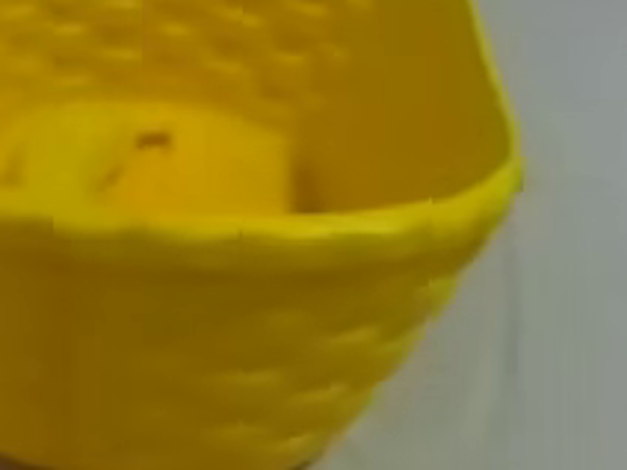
- In this picture, how far from the camera is the surface at 235,388? A rough figure will do. Tell me briefly.
- 305 mm or so.
- Point to a yellow basket, then give the depth in mm. Not visible? Then just say "can't see it".
- 184,332, 283 mm
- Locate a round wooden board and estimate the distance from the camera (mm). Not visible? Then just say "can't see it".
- can't see it
